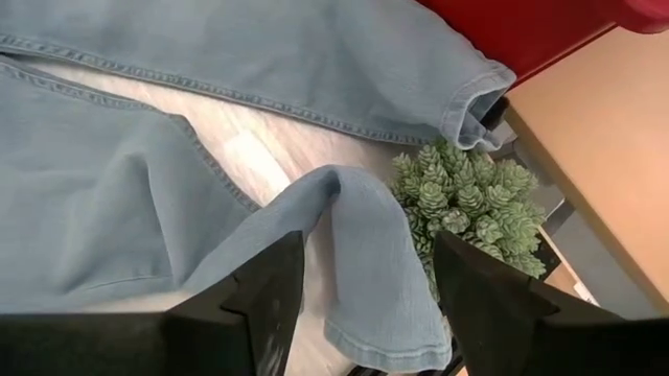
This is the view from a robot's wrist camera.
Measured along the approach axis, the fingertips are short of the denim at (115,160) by 213 mm.
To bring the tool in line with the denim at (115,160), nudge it left.
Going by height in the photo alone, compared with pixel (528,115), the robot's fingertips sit lower.
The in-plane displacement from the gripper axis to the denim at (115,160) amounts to 223 mm to the left and 31 mm down.
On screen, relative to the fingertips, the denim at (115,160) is higher.
